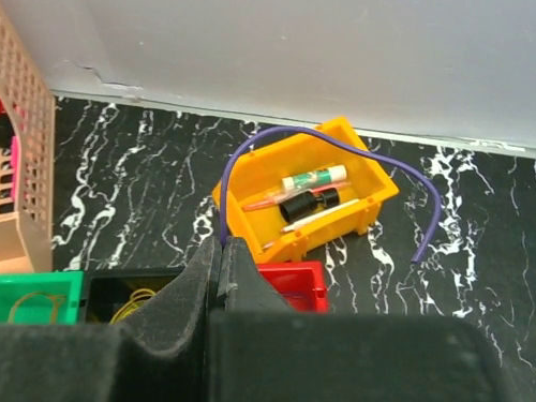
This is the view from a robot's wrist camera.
Tell me the width of the yellow bin in the real world. -> 128 mm
Depth reading at the yellow bin? -> 573 mm
how long the yellow bin in real life -> 183 mm
